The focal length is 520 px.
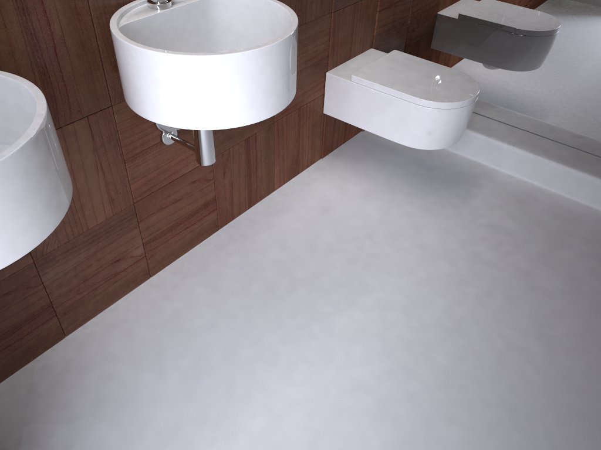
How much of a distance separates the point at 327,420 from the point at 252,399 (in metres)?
0.21

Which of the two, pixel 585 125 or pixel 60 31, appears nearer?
pixel 60 31

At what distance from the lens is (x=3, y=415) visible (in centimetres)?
135

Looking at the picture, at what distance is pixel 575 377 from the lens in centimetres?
150

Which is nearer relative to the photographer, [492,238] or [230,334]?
[230,334]

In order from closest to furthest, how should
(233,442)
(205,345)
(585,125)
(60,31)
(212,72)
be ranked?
(212,72), (60,31), (233,442), (205,345), (585,125)

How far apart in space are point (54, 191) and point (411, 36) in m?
1.99

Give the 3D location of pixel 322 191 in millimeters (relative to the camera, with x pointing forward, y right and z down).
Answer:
(2127, 90, -136)

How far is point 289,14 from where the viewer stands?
1.21 metres

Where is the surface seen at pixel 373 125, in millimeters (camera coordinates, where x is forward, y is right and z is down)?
(2010, 282, -386)

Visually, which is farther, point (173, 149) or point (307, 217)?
point (307, 217)

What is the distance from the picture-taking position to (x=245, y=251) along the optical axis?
185 cm

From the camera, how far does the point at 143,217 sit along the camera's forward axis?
1.58 metres

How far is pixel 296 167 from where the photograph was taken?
217 centimetres

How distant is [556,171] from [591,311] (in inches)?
26.6

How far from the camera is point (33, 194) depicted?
797 mm

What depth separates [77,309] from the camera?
60.3 inches

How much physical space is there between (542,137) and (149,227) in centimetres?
170

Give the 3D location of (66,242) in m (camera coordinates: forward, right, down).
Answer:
(1.39, -0.63, 0.05)

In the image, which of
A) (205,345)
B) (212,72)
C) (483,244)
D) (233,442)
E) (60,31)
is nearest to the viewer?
(212,72)

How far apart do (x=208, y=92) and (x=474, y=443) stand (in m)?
1.08

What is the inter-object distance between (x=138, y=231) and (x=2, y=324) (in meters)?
0.44

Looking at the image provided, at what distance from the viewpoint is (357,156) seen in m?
2.33
